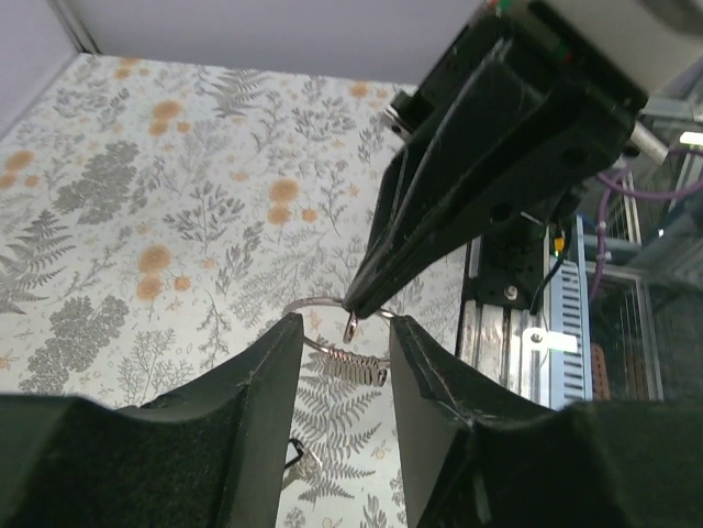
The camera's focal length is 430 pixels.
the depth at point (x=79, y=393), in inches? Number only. 17.1
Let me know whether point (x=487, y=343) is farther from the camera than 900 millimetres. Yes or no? No
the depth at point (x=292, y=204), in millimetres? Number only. 551
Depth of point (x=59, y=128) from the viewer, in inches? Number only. 25.6
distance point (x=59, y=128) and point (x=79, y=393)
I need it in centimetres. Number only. 44.2
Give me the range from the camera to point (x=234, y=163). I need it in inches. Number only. 23.4
